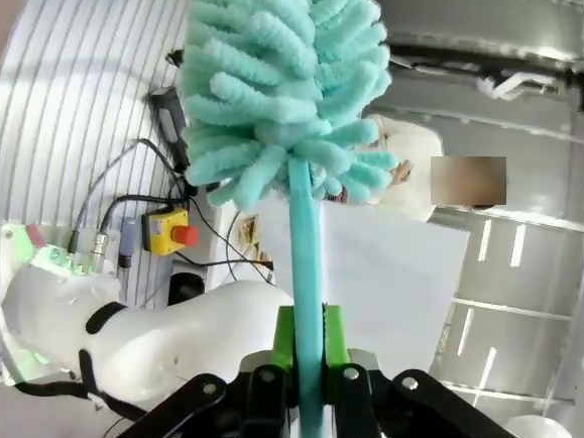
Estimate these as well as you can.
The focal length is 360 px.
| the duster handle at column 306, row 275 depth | 4.7 inches |
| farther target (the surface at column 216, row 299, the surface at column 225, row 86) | the surface at column 216, row 299 |
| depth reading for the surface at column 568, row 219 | 72.0 inches |
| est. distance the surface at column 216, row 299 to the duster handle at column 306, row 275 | 7.8 inches |
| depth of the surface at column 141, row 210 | 19.8 inches |
